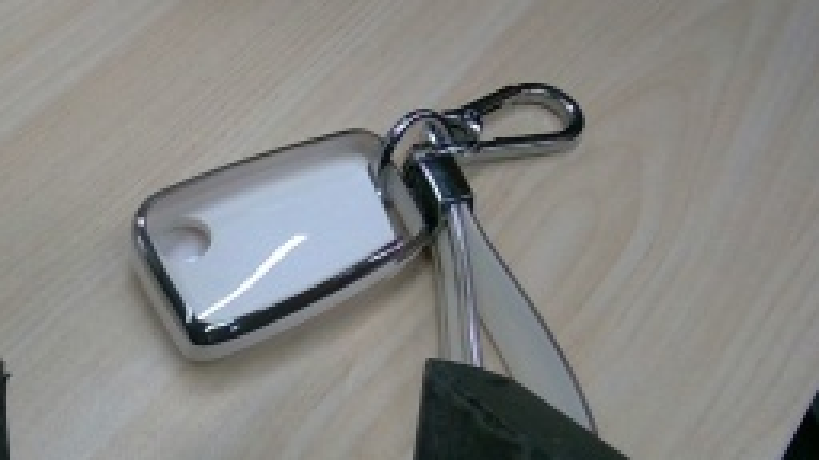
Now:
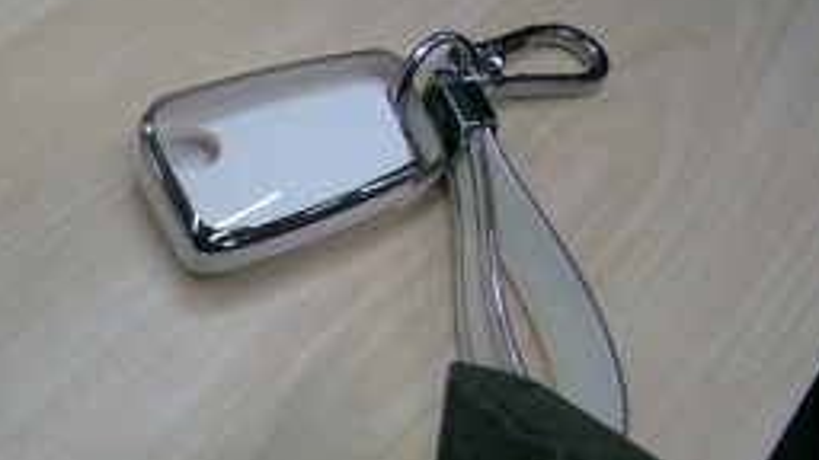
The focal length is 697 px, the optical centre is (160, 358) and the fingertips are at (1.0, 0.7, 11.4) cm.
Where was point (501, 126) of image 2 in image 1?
[479, 194]
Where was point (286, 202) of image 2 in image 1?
[275, 286]
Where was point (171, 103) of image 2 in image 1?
[162, 198]
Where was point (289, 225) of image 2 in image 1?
[279, 311]
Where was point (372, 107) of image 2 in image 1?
[354, 184]
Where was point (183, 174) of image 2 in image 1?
[175, 265]
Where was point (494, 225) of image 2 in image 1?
[473, 288]
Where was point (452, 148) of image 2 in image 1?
[433, 221]
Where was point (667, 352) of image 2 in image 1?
[649, 410]
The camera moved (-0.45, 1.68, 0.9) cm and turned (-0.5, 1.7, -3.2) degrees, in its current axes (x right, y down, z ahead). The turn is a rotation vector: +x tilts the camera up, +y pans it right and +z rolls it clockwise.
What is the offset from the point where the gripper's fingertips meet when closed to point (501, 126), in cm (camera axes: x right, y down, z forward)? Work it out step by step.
In image 1: (479, 194)
Lens distortion: small
Without the rotation = (479, 194) rotated by (0.5, -1.7, 3.2) degrees = (464, 207)
Shift in y = 207 - 126 = 81 px
Pixels from centre = 207 - 358 = -151 px
Depth = (focal length * move down - pixels from centre * move ahead) / shift = (697 * 1.68 - (-151) * 0.9) / 81 = (1170.96 - (-135.9)) / 81 = 1306.86 / 81 = 16.1 cm
Right of the camera = (x - centre x) * depth / focal length = (501 - 160) * 16.1 / 697 = 7.9 cm
Down from the camera = (y - centre y) * depth / focal length = (126 - 358) * 16.1 / 697 = -5.4 cm
From the fingertips = (right, down, depth) - fingertips = (7.9, -5.4, 16.1) - (1.0, 0.7, 11.4) = (6.9, -6.1, 4.7) cm
Would the fingertips close on that exact spot? no
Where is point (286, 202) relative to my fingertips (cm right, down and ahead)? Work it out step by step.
In image 1: (275, 286)
Lens distortion: small
Without the rotation = (275, 286) rotated by (0.5, -1.7, 3.2) degrees = (258, 286)
Shift in y = 286 - 202 = 84 px
Pixels from centre = 286 - 358 = -72 px
Depth = (focal length * move down - pixels from centre * move ahead) / shift = (697 * 1.68 - (-72) * 0.9) / 84 = (1170.96 - (-64.8)) / 84 = 1235.76 / 84 = 14.7 cm
Right of the camera = (x - centre x) * depth / focal length = (286 - 160) * 14.7 / 697 = 2.7 cm
Down from the camera = (y - centre y) * depth / focal length = (202 - 358) * 14.7 / 697 = -3.3 cm
From the fingertips = (right, down, depth) - fingertips = (2.7, -3.3, 14.7) - (1.0, 0.7, 11.4) = (1.7, -4.0, 3.3) cm
Would the fingertips close on that exact spot? no
